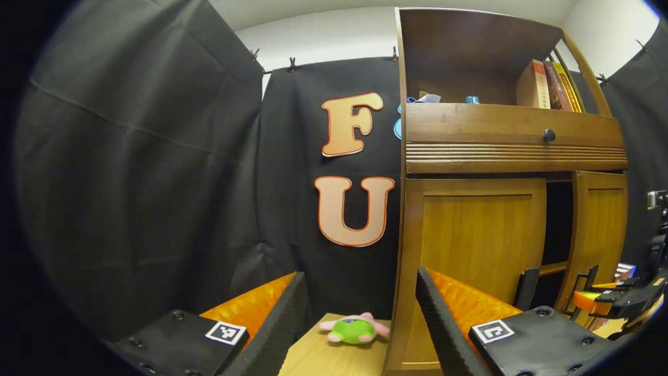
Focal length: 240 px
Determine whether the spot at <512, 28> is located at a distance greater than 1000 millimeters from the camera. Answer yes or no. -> No.
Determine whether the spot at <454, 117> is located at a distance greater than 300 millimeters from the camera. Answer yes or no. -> Yes.
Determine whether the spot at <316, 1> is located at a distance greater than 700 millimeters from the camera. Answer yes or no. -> Yes.
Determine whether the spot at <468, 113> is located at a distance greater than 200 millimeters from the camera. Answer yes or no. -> Yes.
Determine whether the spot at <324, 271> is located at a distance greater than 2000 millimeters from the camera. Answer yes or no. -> No.
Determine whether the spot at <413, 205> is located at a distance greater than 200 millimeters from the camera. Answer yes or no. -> Yes.
